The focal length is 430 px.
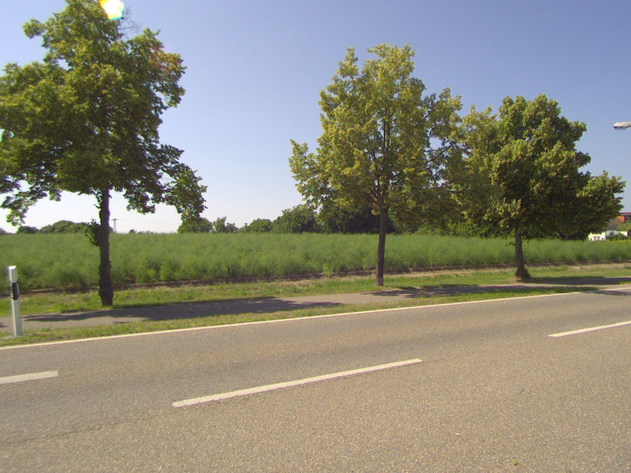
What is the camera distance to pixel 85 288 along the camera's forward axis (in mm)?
17443

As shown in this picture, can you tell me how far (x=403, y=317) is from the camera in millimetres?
8127

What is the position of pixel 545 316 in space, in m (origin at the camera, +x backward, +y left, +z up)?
(-8.60, -4.45, -1.49)

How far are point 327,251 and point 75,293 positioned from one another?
46.4 feet

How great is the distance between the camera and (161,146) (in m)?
12.4

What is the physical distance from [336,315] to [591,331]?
4.22m

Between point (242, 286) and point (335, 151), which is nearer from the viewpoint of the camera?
point (335, 151)

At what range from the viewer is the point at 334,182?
1372 centimetres

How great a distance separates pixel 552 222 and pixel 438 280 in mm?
6470

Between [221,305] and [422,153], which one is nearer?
[221,305]

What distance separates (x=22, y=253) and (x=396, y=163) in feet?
64.3

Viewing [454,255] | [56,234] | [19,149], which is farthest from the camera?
[56,234]

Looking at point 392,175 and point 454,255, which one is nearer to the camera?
point 392,175

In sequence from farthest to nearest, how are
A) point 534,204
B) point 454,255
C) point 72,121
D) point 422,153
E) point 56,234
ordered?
point 56,234 > point 454,255 > point 534,204 > point 422,153 > point 72,121

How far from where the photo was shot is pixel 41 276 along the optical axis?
16.9 metres

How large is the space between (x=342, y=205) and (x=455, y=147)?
16.8 feet

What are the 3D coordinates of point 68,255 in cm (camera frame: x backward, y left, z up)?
(-2097, 1255, -92)

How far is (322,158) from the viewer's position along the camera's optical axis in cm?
1443

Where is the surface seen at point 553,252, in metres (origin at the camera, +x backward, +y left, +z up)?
(-32.68, -17.46, -1.16)

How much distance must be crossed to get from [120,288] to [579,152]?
2266 centimetres

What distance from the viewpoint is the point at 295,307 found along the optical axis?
967 cm

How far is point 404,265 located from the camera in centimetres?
2582

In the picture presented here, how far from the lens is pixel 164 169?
12.0m
